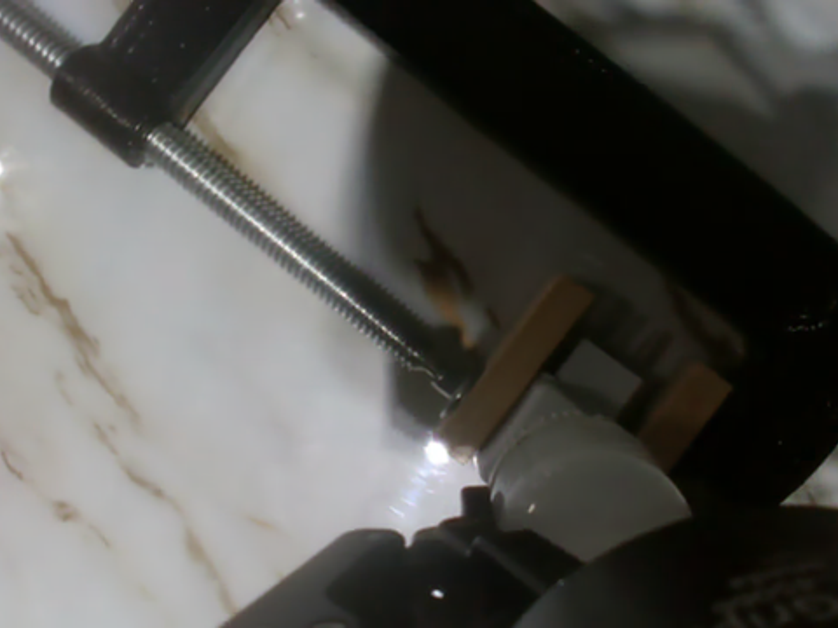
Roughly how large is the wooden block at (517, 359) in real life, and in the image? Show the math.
True size ≈ 7.3 cm
Endpoints: (450, 450), (575, 284)
Size in pixels = √((575 - 450)² + (450 - 284)²) = 208 px
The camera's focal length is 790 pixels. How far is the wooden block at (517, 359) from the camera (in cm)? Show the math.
Distance = focal length × true size / size in pixels = 790 × 7.3 / 208 = 27.7 cm
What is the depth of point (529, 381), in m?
0.275
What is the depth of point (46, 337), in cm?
30.6
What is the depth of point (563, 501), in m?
0.185
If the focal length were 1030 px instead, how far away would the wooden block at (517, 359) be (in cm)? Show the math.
Distance = focal length × true size / size in pixels = 1030 × 7.3 / 208 = 36.1 cm
